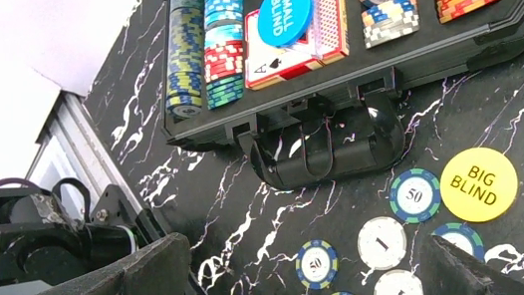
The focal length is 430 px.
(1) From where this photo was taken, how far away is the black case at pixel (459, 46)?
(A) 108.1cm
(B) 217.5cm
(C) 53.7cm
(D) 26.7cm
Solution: (D)
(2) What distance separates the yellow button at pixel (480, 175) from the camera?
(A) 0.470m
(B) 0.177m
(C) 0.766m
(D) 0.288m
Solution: (D)
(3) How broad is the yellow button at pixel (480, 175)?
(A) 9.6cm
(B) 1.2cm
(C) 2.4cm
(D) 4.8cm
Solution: (D)
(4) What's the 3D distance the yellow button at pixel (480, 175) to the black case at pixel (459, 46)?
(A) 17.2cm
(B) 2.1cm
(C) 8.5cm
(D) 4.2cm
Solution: (C)
